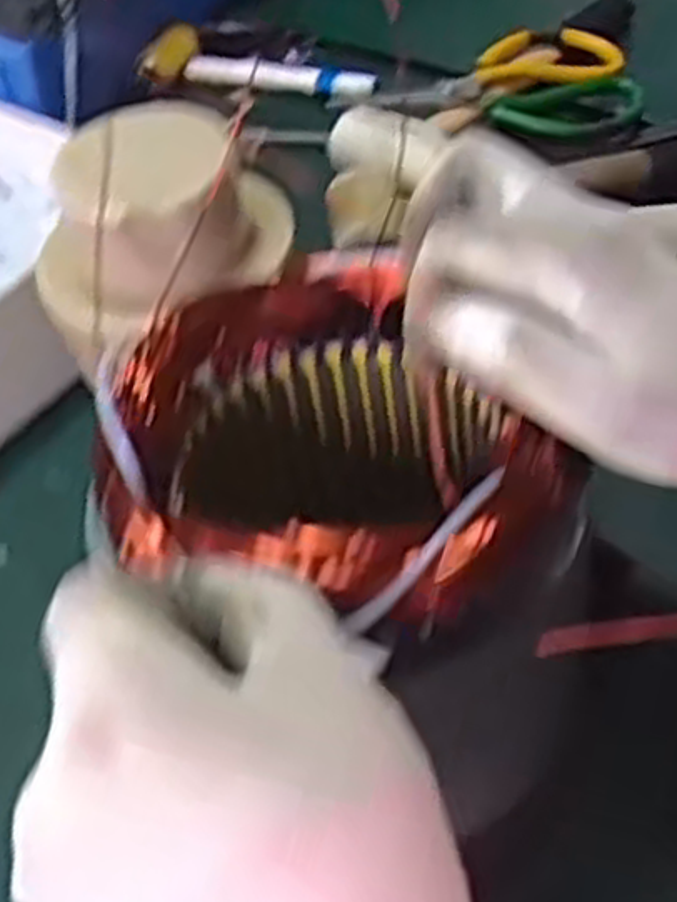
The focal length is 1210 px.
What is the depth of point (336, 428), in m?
0.345
